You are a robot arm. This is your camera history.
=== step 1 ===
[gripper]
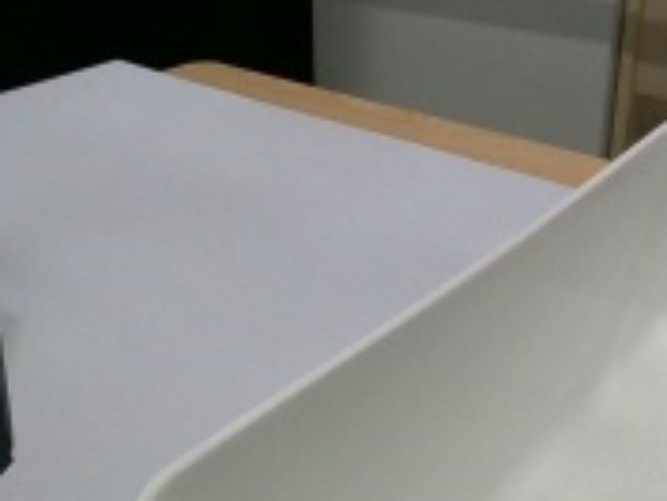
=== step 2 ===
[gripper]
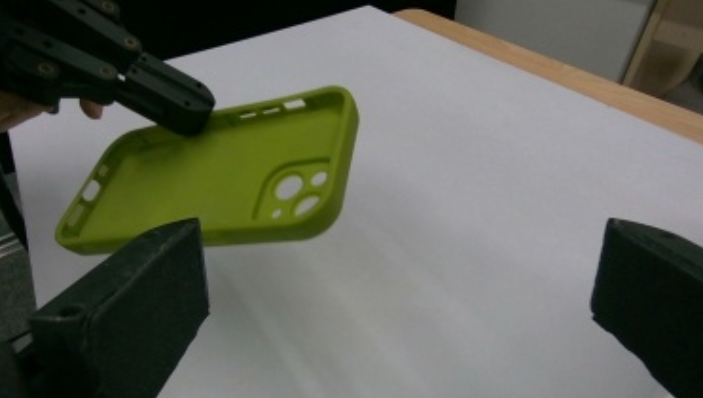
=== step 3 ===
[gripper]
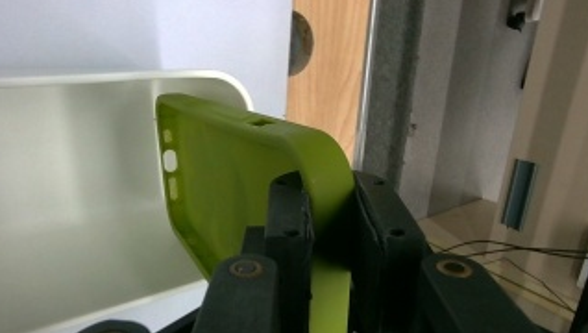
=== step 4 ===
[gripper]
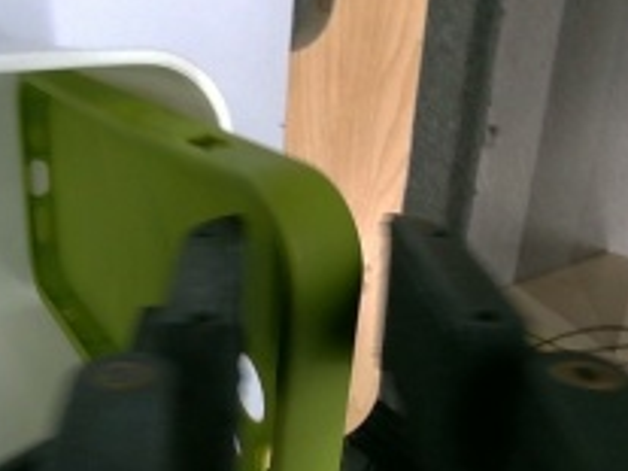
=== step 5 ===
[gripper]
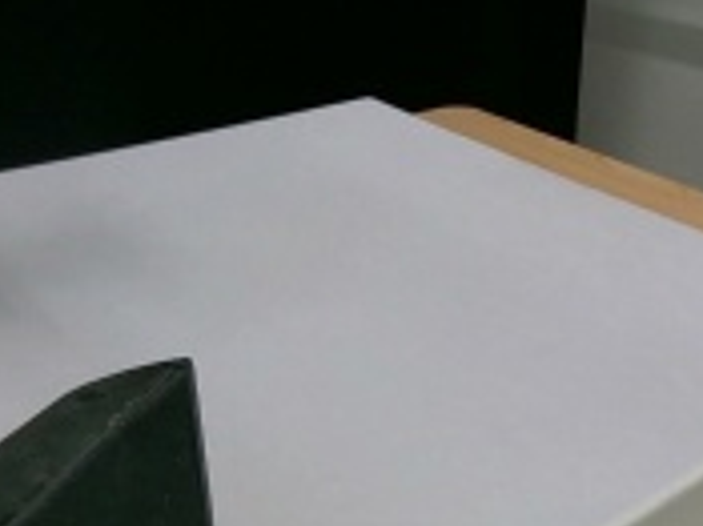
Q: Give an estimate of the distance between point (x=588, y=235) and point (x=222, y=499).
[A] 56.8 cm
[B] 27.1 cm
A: B
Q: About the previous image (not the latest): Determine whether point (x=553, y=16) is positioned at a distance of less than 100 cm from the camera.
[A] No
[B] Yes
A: A
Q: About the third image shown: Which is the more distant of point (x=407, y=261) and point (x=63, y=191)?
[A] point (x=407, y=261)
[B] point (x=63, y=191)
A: B
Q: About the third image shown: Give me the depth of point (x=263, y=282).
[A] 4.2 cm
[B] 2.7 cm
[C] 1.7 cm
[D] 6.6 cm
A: D
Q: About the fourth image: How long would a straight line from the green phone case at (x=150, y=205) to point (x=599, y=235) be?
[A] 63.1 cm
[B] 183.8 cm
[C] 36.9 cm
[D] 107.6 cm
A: B
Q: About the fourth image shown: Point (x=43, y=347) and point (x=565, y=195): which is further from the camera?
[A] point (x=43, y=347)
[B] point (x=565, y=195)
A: B
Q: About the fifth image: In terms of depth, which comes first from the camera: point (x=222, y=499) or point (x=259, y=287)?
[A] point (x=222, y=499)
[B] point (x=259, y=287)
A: A
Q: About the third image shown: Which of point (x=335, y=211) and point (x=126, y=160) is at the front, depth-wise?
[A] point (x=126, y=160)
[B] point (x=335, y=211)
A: B
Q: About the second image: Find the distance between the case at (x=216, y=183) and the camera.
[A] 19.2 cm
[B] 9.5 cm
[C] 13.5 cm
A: A
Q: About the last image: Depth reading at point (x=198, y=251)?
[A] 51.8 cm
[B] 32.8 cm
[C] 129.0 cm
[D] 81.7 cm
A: A
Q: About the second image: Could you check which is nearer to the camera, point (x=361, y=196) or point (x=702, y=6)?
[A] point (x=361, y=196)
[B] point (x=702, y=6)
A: A
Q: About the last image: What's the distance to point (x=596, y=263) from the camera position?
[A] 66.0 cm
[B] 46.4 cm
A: B
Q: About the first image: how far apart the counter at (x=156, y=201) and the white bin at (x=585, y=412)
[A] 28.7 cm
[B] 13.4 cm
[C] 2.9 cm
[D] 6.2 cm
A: A
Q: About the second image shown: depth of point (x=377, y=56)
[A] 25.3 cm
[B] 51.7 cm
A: B
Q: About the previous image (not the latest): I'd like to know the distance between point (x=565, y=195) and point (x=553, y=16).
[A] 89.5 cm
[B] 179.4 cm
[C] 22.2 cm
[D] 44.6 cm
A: D
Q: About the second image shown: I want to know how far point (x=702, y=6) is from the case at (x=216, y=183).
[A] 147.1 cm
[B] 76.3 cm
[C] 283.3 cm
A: A
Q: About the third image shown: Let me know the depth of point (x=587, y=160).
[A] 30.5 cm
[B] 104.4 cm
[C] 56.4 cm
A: B
